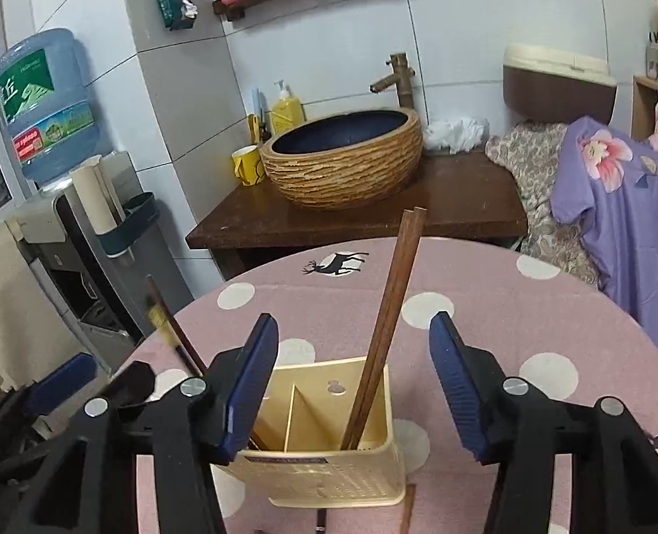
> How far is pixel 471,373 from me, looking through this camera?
9.0 cm.
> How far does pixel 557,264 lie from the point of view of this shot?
56.5 cm.
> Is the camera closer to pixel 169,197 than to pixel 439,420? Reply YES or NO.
NO.
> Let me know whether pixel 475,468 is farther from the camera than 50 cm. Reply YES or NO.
NO.
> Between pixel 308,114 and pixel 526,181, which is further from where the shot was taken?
Pixel 308,114.
